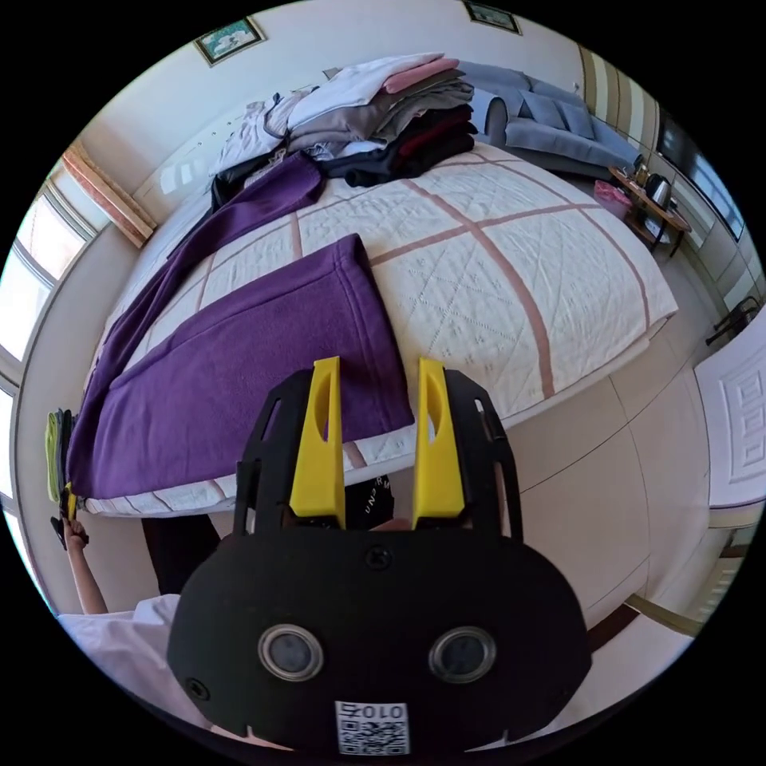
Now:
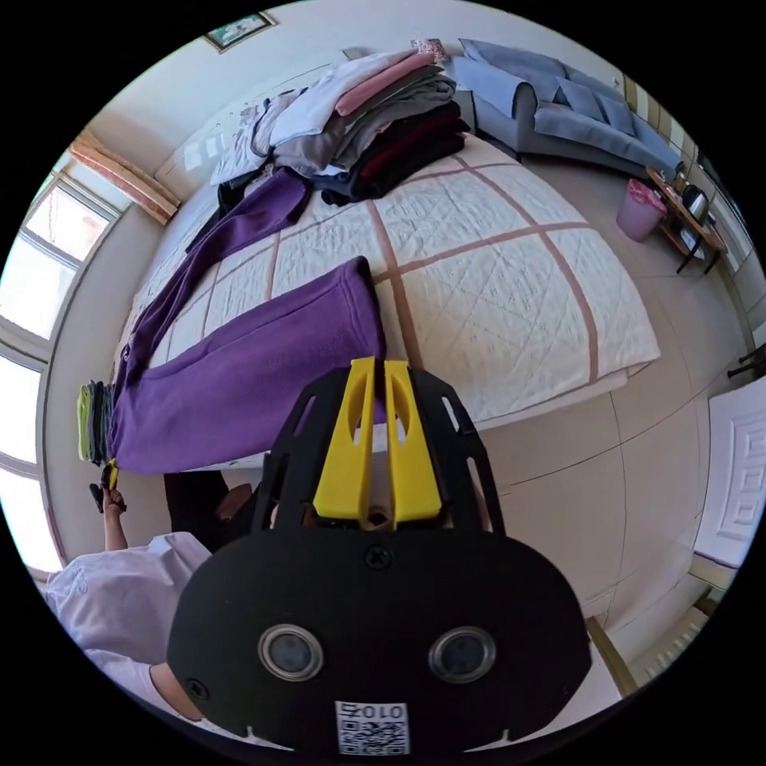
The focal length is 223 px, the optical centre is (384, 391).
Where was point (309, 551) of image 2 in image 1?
on the gripper
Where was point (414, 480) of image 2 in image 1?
moved
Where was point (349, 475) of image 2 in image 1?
moved
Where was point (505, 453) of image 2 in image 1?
[529, 451]
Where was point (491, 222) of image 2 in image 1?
[538, 198]
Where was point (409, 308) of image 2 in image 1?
[504, 256]
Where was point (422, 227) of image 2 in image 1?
[478, 196]
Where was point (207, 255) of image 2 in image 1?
[199, 246]
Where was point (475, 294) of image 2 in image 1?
[558, 247]
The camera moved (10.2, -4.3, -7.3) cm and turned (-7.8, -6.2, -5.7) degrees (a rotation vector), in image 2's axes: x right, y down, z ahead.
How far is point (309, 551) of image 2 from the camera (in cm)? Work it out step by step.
Match in image 1: it moves with the camera, so can't triangulate
Depth ≈ 4.5 cm
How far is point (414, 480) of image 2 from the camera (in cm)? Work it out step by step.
Match in image 1: it moved, so can't triangulate
Depth ≈ 6.8 cm
